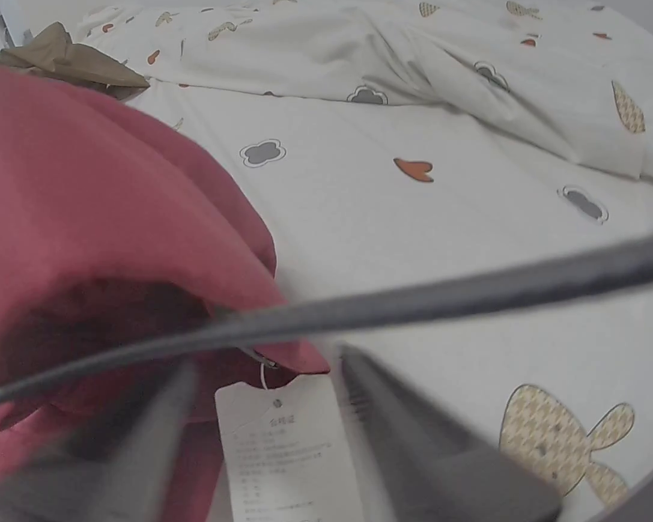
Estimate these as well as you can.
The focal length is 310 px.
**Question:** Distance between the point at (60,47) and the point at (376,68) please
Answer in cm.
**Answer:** The distance is about 52.6 centimeters.

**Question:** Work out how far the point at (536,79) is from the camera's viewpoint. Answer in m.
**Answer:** I'd estimate 0.244 meters.

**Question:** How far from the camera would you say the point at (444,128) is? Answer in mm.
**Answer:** 289 millimeters, roughly.

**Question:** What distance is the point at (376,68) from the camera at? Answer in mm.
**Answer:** About 315 millimeters.

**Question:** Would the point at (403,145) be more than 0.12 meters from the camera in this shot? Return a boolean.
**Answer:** true

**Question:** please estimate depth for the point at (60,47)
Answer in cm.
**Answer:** It's 32.2 centimeters away.

